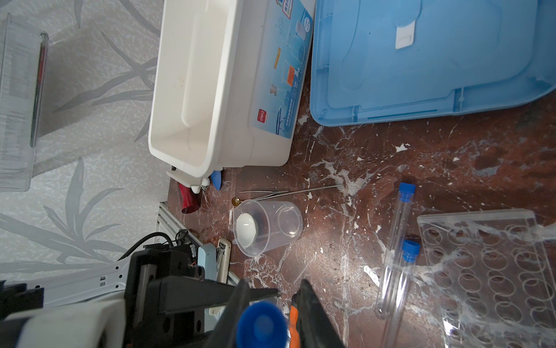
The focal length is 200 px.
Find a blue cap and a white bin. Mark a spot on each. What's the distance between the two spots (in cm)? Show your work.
Blue cap: pixel (261, 325), depth ≈ 6.2 cm
White bin: pixel (195, 40), depth ≈ 38.1 cm
Offset across the image ≈ 32.3 cm
Depth offset = 38.1 - 6.2 = 31.9 cm
Straight-line distance = sqrt(offset across the image^2 + depth offset^2) = sqrt(32.3^2 + 31.9^2) = 45.4 cm
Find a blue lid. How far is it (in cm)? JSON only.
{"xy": [473, 57], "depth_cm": 19.9}
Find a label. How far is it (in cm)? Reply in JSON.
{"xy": [288, 24], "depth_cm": 27.6}
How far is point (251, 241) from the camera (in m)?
0.279
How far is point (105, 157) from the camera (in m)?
0.644
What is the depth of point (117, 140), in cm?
65.6
